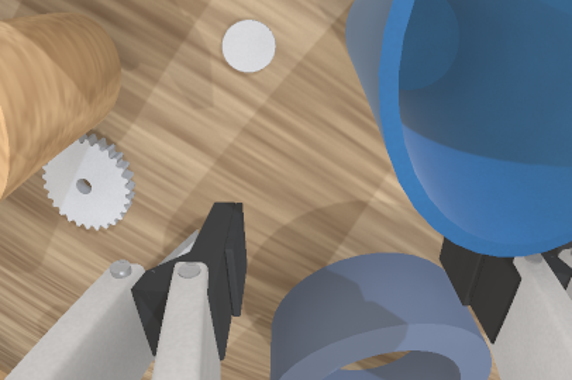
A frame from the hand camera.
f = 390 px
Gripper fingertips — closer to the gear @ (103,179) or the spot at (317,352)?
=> the spot at (317,352)
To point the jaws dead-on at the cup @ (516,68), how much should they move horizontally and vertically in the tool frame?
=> right 53 mm, up 48 mm
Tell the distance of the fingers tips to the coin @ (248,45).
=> approx. 77 mm
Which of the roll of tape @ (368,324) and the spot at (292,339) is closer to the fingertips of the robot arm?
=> the roll of tape @ (368,324)
